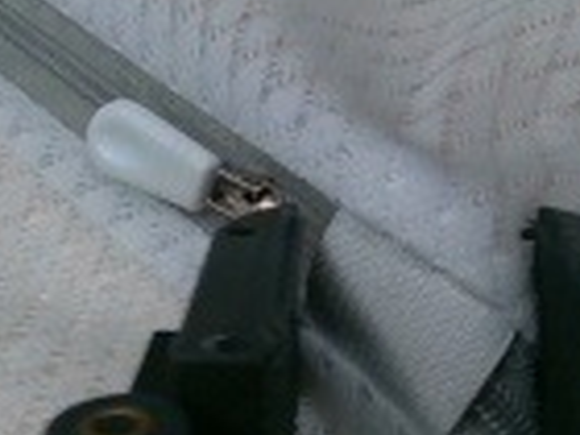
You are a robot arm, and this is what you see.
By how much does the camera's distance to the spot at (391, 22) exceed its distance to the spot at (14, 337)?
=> 32 mm
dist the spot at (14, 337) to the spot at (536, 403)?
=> 56 mm
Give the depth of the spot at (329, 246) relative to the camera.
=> 102 mm
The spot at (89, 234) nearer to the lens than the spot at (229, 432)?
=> no
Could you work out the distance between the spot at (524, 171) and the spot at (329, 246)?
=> 27 mm
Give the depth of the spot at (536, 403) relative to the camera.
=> 92 mm
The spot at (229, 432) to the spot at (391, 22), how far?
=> 77 mm
